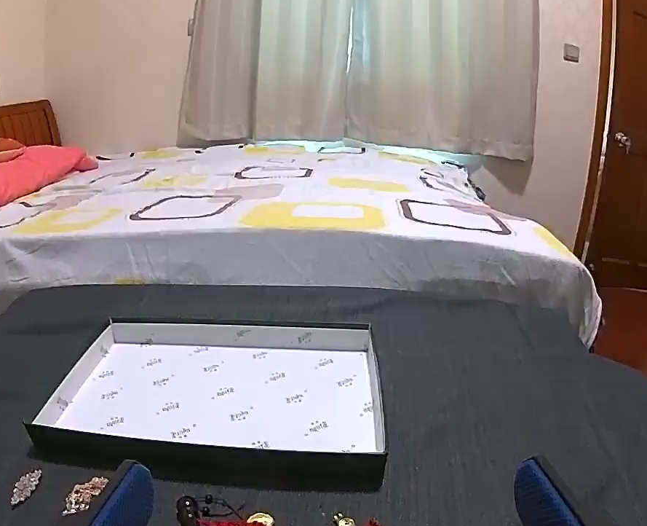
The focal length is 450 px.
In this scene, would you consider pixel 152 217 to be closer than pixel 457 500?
No

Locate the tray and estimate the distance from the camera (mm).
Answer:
[212, 395], 427 mm

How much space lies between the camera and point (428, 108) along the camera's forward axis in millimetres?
1898

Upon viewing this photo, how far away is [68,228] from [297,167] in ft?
2.566

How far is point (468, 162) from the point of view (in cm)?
203.1

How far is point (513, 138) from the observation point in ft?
6.337

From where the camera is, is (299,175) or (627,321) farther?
(627,321)

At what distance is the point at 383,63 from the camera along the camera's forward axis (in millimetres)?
1851

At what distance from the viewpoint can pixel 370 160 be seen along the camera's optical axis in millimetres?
1692

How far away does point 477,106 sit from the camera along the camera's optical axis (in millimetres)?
1887

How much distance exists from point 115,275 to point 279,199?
15.25 inches

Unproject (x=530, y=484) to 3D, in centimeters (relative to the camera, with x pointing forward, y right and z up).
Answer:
(9.1, 5.1, -5.2)

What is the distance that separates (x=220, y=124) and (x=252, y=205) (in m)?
1.289

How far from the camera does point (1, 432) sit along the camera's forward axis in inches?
13.77

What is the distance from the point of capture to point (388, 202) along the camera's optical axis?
0.945 meters

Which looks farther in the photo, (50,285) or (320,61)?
(320,61)

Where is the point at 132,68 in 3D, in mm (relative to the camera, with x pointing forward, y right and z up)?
(2010, -969, 1043)

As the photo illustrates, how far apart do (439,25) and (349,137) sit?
0.682m
